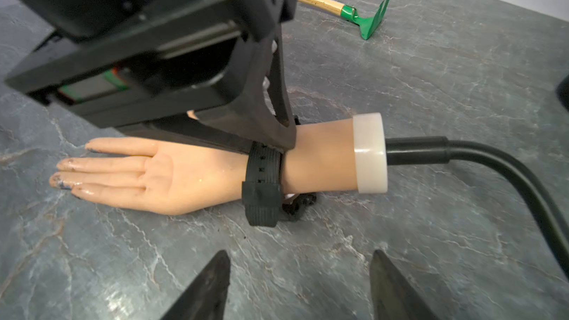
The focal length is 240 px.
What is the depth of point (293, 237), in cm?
17.7
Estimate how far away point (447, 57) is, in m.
0.316
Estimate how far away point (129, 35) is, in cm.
5.3
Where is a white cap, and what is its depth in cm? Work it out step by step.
Pixel: (369, 132)
Edge pixels: (355, 154), (385, 152)
Size in pixels = √((385 − 355)² + (154 − 152)²) = 30 px
Physical size ≈ 1.7 cm
Depth = focal length × physical size ÷ size in pixels = 240 × 1.7 ÷ 30 = 13.6 cm
